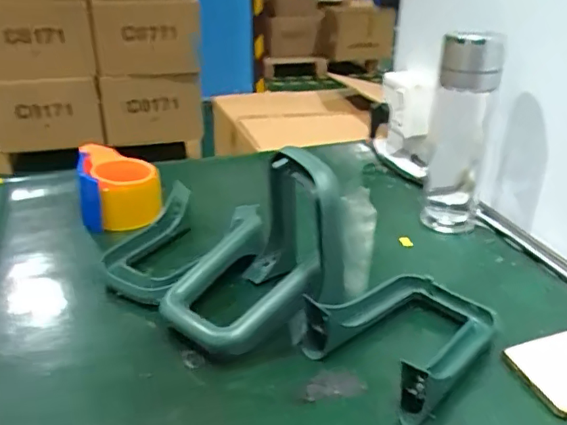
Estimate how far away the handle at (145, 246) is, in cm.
61.0
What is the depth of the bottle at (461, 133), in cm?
65.4
